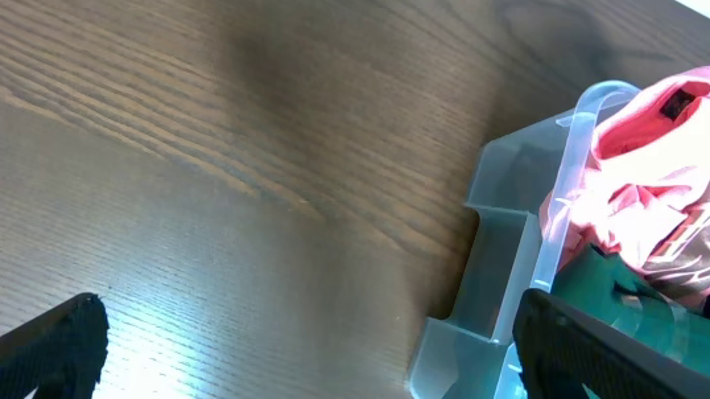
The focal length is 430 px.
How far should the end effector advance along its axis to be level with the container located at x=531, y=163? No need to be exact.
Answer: 0.22 m
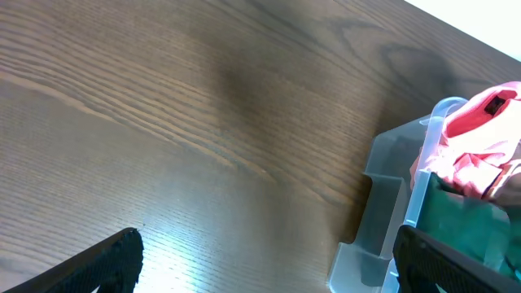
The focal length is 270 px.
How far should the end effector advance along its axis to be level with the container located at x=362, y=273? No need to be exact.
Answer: 0.15 m
